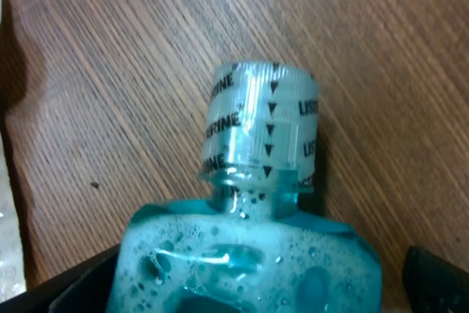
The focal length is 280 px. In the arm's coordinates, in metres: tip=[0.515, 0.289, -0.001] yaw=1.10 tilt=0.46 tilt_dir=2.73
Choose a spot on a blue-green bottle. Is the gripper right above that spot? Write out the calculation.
Blue-green bottle: pixel (245, 260)
Where the gripper would land: (267, 259)
Gap right in the image ~ -0.004 m
Gap up in the image ~ 0.009 m
Image right, in the arm's axes = (cos(yaw), sin(yaw)) = (cos(1.10), sin(1.10)) = (0.454, 0.891)
Image up, in the arm's axes = (-sin(yaw), cos(yaw)) = (-0.891, 0.454)
Move = gap right * image right + gap up * image up = -0.004 * (0.454, 0.891) + 0.009 * (-0.891, 0.454) = (-0.010, 0.001) m
New position = tip + move = (0.515, 0.289) + (-0.010, 0.001) = (0.505, 0.290) m
Distance to move = sqrt((-0.010)**2 + 0.001**2) = 0.010 m
Lined up (within 0.02 m)? 0.010 < 0.02, so yes
